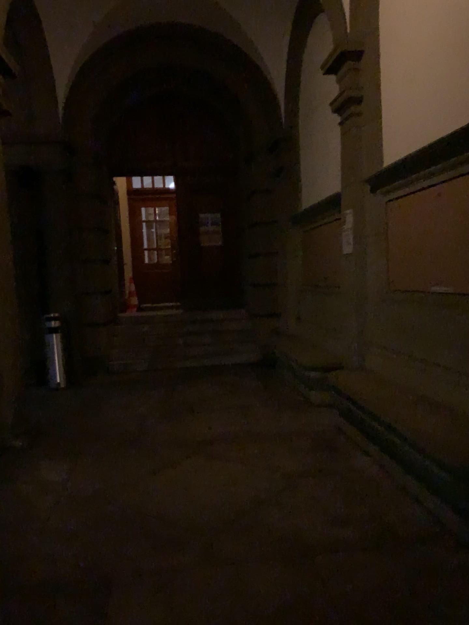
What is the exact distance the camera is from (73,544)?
288 centimetres

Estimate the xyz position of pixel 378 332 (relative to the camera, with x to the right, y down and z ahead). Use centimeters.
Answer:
(132, 24, 474)

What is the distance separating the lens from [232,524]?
3.00 metres

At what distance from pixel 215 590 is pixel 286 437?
215 centimetres

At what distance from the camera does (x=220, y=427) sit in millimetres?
4824

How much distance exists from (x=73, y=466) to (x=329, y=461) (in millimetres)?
1961

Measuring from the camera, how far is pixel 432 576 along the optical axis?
2420 millimetres

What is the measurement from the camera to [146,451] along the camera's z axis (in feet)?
14.1

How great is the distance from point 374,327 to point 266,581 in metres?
2.86

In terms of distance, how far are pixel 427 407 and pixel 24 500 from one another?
2.72 metres

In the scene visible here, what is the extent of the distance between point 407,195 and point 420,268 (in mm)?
590

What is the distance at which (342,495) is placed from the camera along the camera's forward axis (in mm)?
3312

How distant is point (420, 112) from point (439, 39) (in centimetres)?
50

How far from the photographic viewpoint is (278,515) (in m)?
3.10

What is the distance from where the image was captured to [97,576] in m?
2.57

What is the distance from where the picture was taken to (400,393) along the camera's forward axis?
3.87 metres

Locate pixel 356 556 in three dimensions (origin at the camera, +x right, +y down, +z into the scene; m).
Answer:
(0.62, 1.26, 2.62)

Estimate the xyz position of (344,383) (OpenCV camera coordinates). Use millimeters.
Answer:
(898, 629, 4227)
